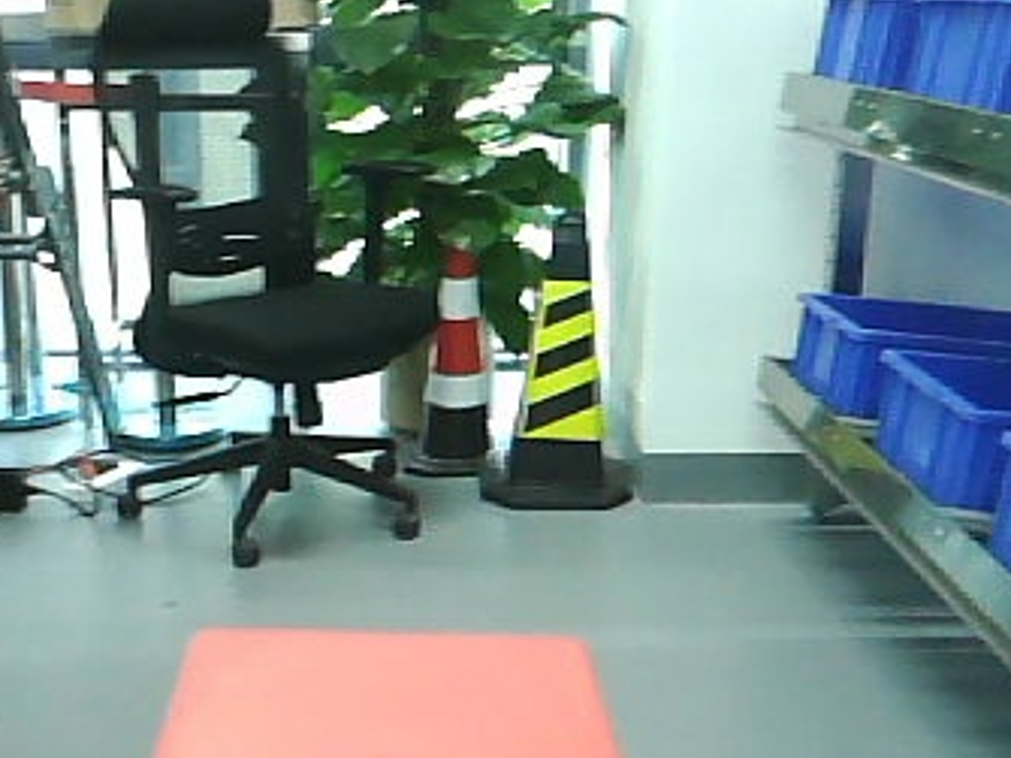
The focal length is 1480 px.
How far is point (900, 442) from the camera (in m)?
2.27
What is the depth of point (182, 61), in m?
3.11
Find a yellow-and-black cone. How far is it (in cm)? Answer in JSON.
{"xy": [556, 469], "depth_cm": 320.8}
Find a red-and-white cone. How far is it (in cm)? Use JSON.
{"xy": [457, 439], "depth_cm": 342.8}
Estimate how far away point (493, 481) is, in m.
3.26
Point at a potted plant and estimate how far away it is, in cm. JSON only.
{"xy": [442, 64], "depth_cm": 324.2}
